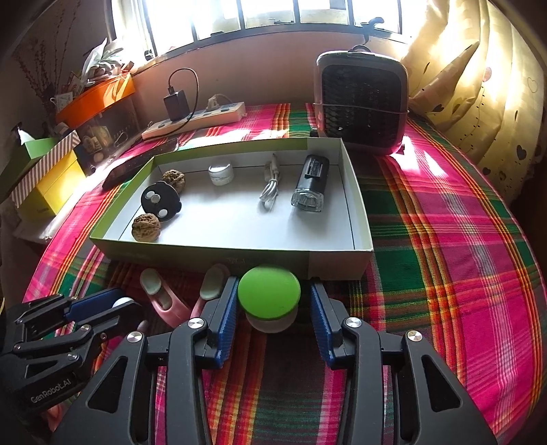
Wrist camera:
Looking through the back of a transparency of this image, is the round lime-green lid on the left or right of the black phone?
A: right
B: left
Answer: B
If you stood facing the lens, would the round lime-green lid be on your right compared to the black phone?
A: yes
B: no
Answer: B
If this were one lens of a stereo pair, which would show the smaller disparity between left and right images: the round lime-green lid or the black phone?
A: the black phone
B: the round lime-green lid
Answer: A
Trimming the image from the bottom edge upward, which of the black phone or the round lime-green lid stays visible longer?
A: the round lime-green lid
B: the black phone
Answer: B
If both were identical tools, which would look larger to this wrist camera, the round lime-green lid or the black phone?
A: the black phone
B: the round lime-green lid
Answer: B
